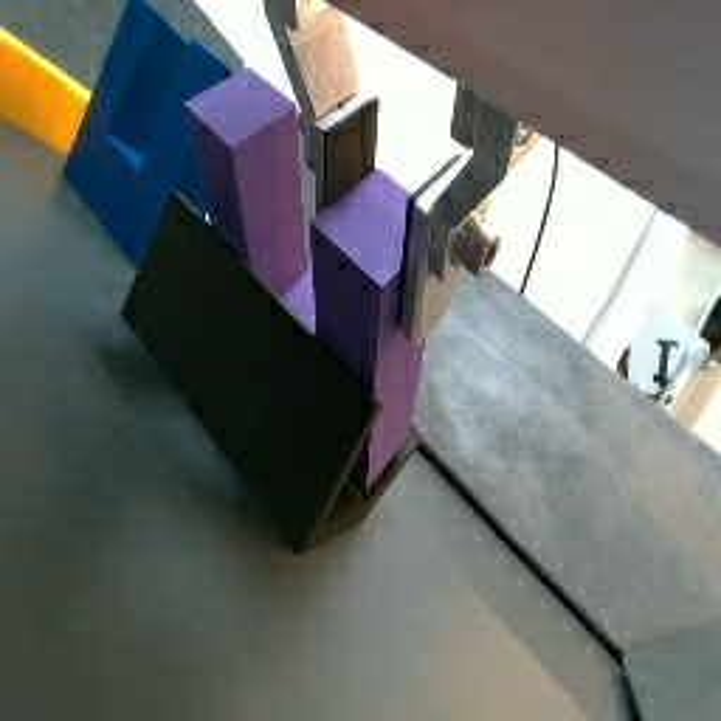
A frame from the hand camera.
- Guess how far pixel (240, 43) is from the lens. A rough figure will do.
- around 73 cm
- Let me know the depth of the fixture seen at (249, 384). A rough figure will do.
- around 17 cm
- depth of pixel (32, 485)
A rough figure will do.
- around 10 cm
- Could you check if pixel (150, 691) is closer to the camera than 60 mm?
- no
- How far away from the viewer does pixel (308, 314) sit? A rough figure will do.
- around 20 cm
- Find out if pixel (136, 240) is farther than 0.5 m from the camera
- no
